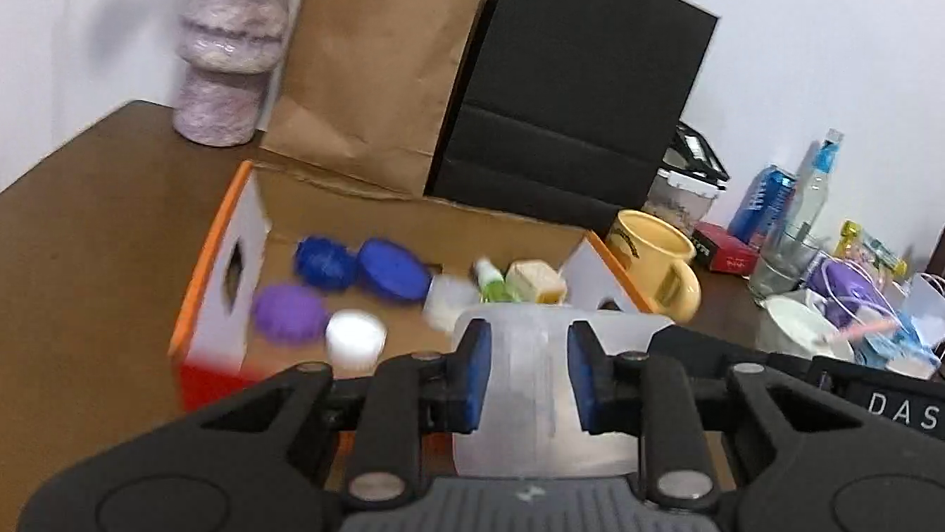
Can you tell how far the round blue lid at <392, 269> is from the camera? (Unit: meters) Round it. About 0.41 m.
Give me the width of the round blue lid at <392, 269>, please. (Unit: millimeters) Around 63 mm across.
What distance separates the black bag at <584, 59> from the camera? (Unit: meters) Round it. The depth is 0.56 m.
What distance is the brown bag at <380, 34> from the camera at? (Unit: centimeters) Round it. Approximately 55 cm.
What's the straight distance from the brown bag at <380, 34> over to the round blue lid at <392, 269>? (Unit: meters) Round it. Straight line: 0.29 m.
